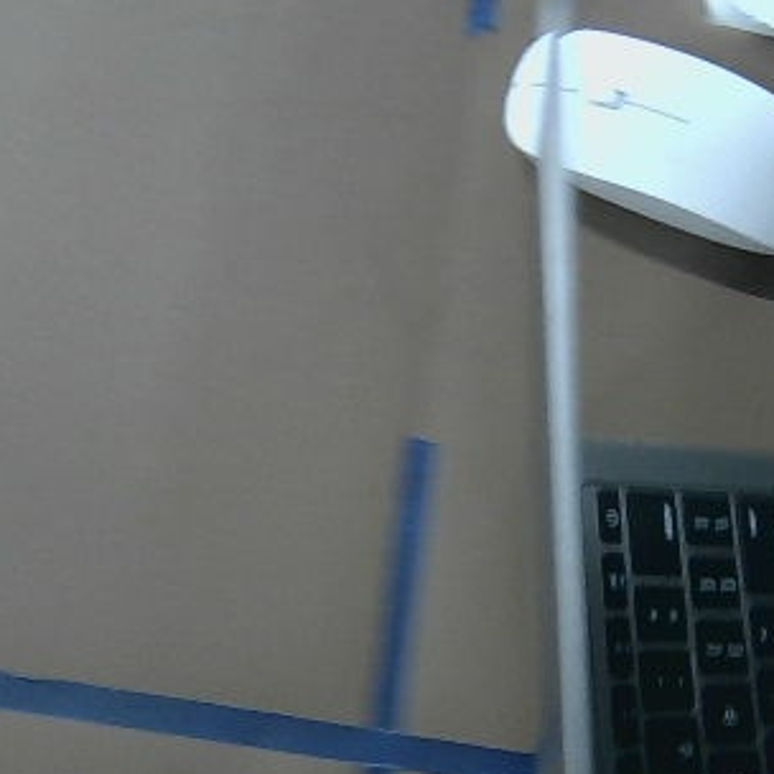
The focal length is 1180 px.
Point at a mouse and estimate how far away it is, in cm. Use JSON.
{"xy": [675, 138], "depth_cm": 38.1}
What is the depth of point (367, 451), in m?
0.352
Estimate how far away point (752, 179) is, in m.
0.385
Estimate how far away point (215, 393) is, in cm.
34.6
